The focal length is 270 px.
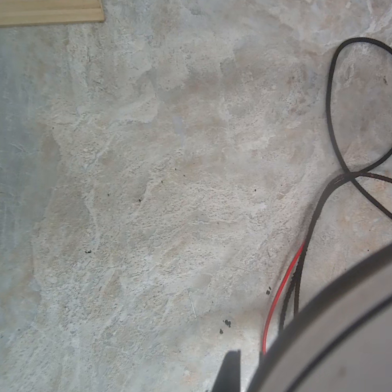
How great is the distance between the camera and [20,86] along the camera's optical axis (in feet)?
0.90

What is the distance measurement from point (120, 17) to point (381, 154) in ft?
1.02

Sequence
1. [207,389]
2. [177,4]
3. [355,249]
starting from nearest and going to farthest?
[207,389] → [355,249] → [177,4]

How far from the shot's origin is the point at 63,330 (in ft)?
0.77

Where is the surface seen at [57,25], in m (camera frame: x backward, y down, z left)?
(-0.289, -0.149, 0.125)

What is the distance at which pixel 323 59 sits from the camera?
29.9 cm

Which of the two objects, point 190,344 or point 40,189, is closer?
point 190,344

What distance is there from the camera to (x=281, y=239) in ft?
0.84

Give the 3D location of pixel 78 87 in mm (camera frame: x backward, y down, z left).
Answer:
(-277, -93, 104)

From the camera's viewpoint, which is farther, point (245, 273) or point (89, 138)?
point (89, 138)

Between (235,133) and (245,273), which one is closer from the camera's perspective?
(245,273)

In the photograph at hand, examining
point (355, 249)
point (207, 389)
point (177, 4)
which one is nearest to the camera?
point (207, 389)

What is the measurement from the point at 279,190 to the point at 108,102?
183 millimetres

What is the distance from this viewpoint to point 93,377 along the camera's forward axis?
228mm

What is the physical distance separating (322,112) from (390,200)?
12.2 centimetres

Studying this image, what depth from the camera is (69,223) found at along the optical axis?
252 millimetres

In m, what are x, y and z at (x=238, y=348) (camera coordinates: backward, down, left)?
(-0.233, 0.130, -0.039)

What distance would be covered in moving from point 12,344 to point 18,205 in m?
0.10

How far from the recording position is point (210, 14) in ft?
0.99

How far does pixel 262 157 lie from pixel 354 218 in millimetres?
118

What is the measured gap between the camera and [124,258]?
0.25m

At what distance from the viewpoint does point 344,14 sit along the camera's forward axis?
0.31 meters

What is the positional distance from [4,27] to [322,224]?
13.57 inches
